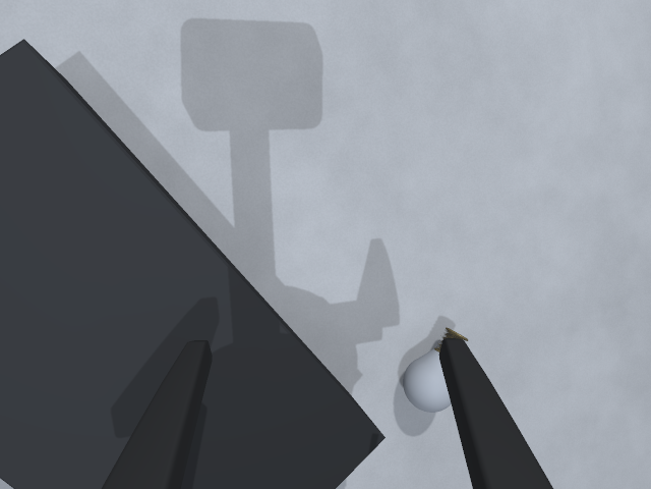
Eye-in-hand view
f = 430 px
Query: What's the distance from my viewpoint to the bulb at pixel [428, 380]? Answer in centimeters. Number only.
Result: 18.9
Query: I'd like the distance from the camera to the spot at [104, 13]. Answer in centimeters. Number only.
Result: 15.9
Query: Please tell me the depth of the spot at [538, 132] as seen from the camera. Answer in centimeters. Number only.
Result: 22.0
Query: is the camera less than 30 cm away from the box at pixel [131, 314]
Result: yes
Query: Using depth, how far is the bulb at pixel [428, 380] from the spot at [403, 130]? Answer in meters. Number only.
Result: 0.113
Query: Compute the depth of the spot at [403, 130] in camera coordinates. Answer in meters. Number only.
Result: 0.198
